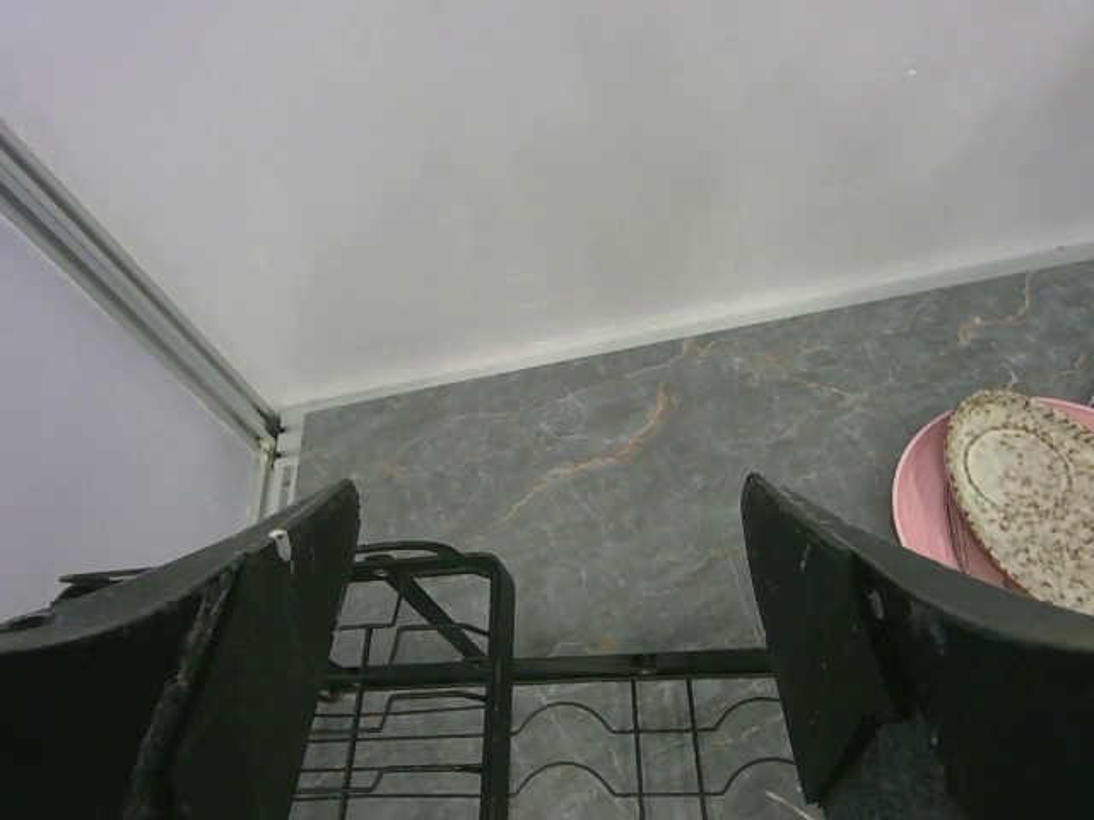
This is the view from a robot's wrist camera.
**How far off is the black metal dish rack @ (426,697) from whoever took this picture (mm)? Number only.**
450

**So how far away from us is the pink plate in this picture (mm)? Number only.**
474

